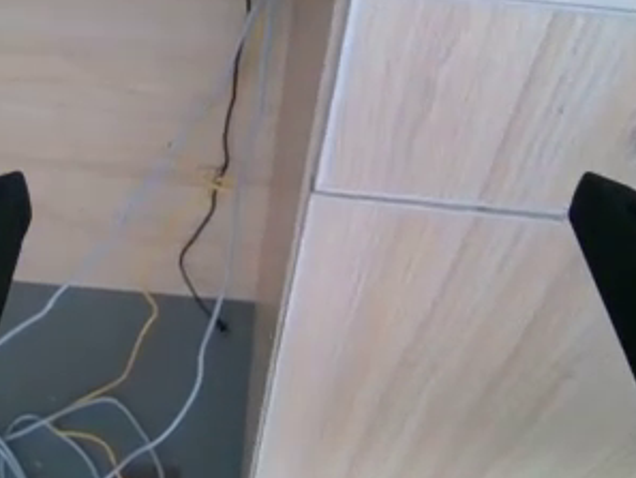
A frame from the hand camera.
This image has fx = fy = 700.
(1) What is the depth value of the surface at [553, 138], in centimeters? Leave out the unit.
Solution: 35.8
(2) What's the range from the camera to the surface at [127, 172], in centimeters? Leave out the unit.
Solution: 106.8
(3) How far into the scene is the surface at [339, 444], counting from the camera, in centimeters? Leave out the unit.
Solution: 63.5
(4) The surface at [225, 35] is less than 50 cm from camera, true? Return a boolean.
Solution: False
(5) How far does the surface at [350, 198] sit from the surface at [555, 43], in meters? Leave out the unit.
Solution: 0.130
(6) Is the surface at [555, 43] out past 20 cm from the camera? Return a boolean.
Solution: True
